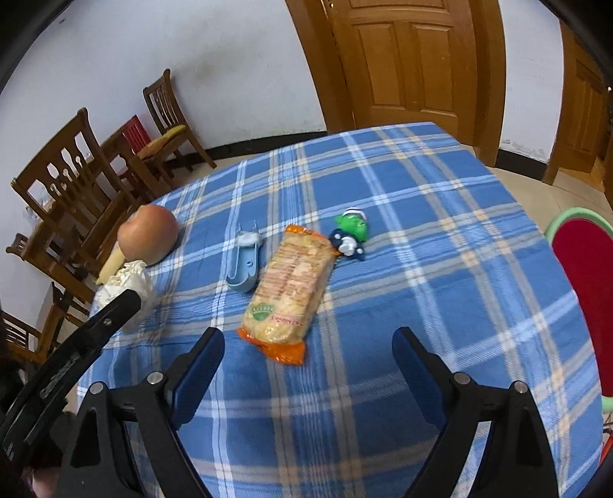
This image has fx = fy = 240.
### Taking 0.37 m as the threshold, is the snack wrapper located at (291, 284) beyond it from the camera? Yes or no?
no

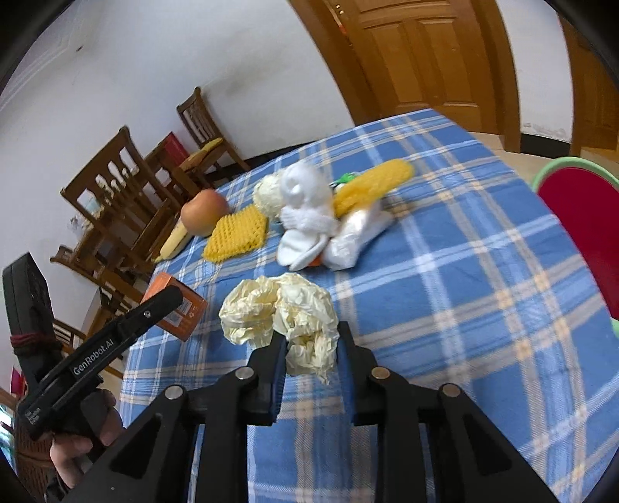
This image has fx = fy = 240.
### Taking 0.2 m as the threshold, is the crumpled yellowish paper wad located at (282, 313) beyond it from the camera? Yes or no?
no

